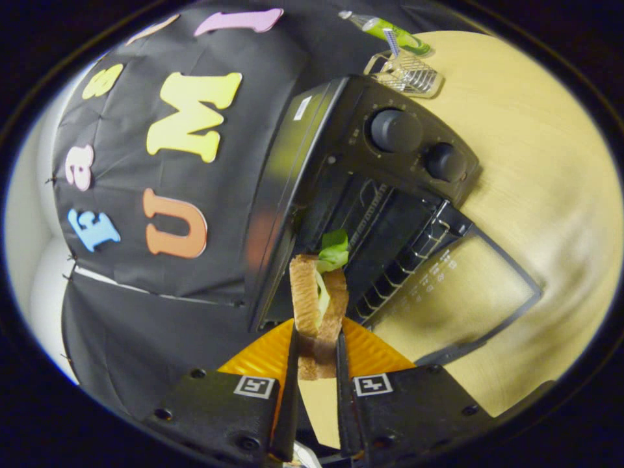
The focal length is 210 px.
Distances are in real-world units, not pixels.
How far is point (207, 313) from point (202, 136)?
3.399 feet

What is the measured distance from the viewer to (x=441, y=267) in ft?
0.709

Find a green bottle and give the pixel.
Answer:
[403,36]

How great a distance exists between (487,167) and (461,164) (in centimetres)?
7.5

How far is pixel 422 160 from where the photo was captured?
0.469 feet

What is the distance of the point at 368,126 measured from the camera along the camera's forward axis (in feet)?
0.388

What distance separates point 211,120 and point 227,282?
81.9 centimetres

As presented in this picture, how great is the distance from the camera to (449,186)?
16.8 centimetres

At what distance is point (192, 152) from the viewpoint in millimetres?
559

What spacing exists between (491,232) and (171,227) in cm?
93.8

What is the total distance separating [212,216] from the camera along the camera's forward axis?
0.716 meters

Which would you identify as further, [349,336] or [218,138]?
[218,138]

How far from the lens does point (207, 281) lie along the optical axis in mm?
928

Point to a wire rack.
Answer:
(405, 73)

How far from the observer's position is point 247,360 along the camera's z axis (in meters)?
0.084

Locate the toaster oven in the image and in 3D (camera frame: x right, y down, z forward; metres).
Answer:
(377, 176), at (0.048, -0.049, 0.144)

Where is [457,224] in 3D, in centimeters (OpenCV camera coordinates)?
(15.4, -1.2, 18.2)

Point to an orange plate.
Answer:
(372,354)

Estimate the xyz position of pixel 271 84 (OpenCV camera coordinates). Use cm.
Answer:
(-12.7, -52.1, 46.1)

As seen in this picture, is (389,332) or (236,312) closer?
(389,332)

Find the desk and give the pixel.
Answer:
(545,214)

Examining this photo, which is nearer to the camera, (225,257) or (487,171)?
(487,171)

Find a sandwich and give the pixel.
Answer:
(318,312)
